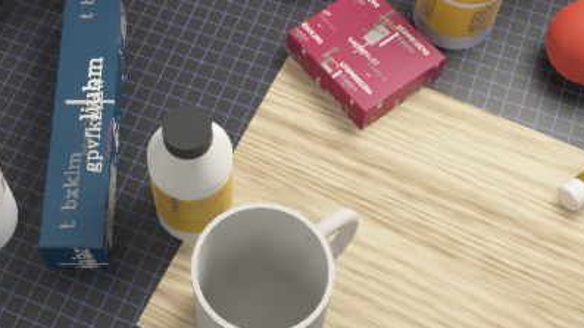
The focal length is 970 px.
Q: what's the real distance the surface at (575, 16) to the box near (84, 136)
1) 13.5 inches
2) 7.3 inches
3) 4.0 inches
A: 1
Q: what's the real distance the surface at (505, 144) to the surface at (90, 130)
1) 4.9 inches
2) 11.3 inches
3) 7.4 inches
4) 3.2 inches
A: 2
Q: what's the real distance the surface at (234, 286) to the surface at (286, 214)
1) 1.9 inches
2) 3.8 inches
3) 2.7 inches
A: 2
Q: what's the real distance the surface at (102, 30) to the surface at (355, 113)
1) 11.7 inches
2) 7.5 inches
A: 2
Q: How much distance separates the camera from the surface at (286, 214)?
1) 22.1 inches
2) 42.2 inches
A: 1
